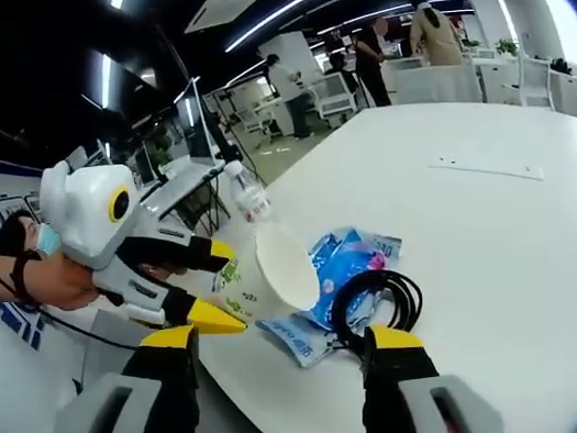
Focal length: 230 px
1. is the paper cup thinner than 8.2 centimeters across
Answer in JSON.
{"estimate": true}
2. How far from the camera would you say the bottle is (centimetres)? Answer in JSON.
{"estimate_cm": 41.0}
3. the depth at the paper cup (centimetres)? Answer in JSON.
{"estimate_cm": 14.7}
